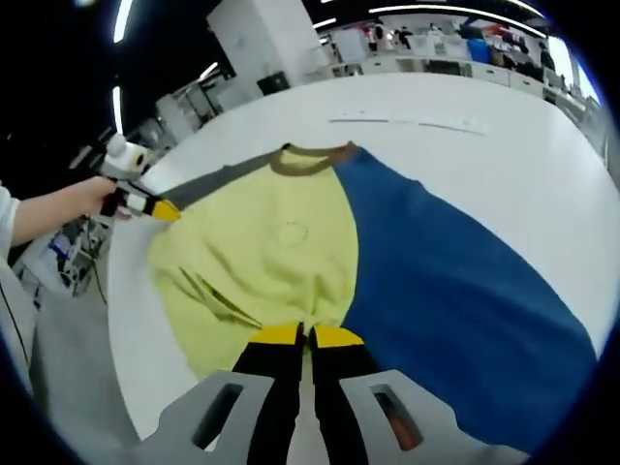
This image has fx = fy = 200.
Question: Depth reading at the thin pale strip located at (407,121) in inches?
Answer: Approximately 10.6 in.

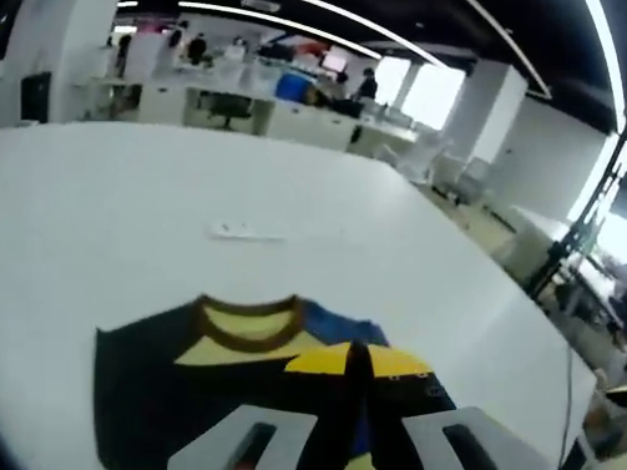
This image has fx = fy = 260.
Question: Depth reading at the stand located at (560,253) in inches?
Answer: Approximately 22.2 in.

